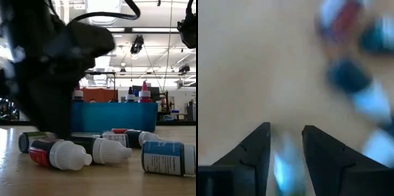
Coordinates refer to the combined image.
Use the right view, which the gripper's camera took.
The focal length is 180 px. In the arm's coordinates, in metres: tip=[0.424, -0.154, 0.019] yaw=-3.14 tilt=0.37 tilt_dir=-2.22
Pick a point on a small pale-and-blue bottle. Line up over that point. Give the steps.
Small pale-and-blue bottle: pixel (283, 158)
Where the gripper would land: (285, 129)
Error right in the image ~ -0.002 m
Error up in the image ~ -0.018 m
Image right, in the arm's axes = (cos(yaw), sin(yaw)) = (cos(-3.14), sin(-3.14)) = (-1.000, -0.002)
Image up, in the arm's axes = (-sin(yaw), cos(yaw)) = (0.002, -1.000)
Move = error right * image right + error up * image up = -0.002 * (-1.000, -0.002) + (-0.018) * (0.002, -1.000) = (0.002, 0.018) m
Goal = tip + move = (0.424, -0.154) + (0.002, 0.018) = (0.426, -0.136) m
Distance to move = sqrt(0.002**2 + 0.018**2) = 0.018 m
Lined up to begin with (within 0.02 m)? 0.018 < 0.02, so yes
